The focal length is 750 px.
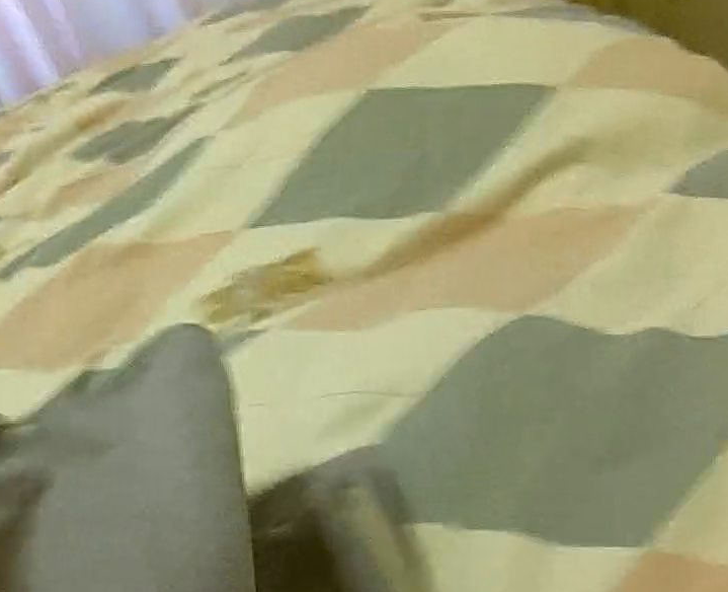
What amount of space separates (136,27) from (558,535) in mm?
1769

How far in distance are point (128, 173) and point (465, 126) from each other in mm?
367

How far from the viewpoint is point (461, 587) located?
0.801ft

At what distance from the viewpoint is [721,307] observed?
33.1cm

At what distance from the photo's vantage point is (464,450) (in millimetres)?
292

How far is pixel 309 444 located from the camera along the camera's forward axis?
322 mm

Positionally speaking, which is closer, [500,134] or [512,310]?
[512,310]

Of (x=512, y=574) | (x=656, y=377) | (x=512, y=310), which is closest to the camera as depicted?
(x=512, y=574)

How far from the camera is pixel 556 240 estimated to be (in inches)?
16.20

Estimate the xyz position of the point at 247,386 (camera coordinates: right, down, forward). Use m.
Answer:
(-0.058, 0.045, 0.370)

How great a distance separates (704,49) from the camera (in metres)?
1.797

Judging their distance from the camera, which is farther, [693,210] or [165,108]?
[165,108]

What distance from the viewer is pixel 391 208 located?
475 millimetres

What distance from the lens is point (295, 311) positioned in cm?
42.6

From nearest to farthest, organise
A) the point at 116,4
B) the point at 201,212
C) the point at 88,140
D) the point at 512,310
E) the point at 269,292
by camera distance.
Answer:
the point at 512,310 → the point at 269,292 → the point at 201,212 → the point at 88,140 → the point at 116,4

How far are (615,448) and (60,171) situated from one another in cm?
68.9

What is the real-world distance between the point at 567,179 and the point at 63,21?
1.602 m

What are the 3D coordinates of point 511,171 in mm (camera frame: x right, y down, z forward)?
(94, -80, 468)

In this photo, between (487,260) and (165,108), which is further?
(165,108)

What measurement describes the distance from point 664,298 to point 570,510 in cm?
13.7

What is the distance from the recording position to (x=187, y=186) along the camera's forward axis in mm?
566

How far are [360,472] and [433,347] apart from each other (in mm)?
83

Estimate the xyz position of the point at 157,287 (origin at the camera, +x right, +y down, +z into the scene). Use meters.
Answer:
(-0.137, -0.008, 0.493)
